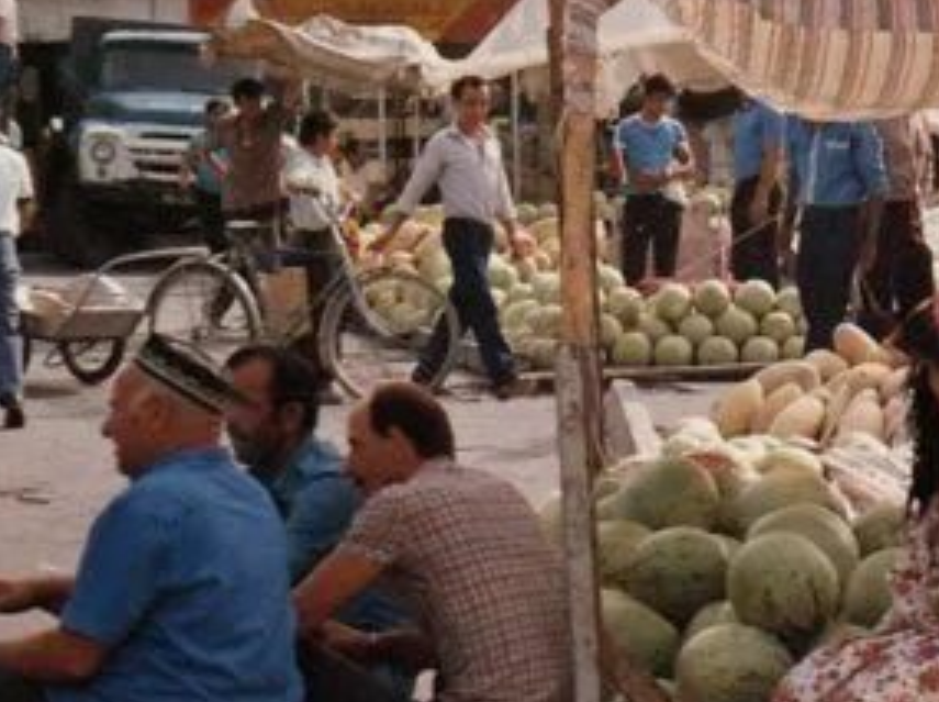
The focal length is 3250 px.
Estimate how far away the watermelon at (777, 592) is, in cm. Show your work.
Edge pixels: (725, 585), (844, 585)
Real span ≈ 30.0 cm
Span in pixels = 844 − 725 = 119 px
Depth = focal length × real span / span in pixels = 3250 × 30.0 / 119 = 819.3 cm
